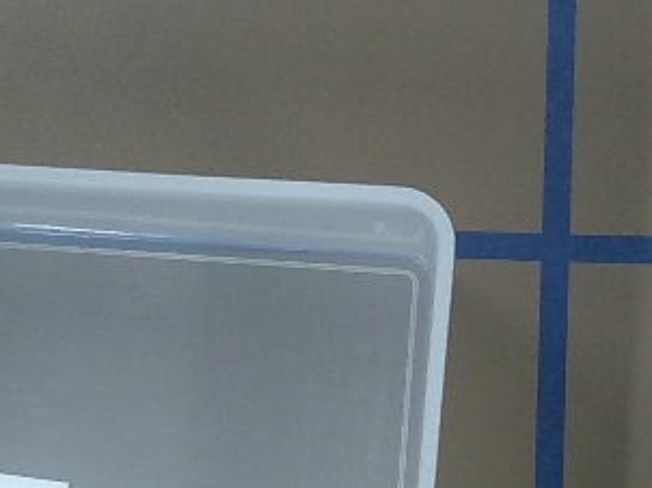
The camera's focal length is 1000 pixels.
1. Length of the straight line joining pixel (640,378) and pixel (188,465) in mm? Just the number.
165
2. What is the depth value of pixel (3,191) in mm? Just the number.
303
3. Measure how far pixel (3,191) and pixel (335,89) are from each other. (Unit: mm) Just the number.
127
4. Say the depth of pixel (63,7). (Unit: mm) Just the number.
392
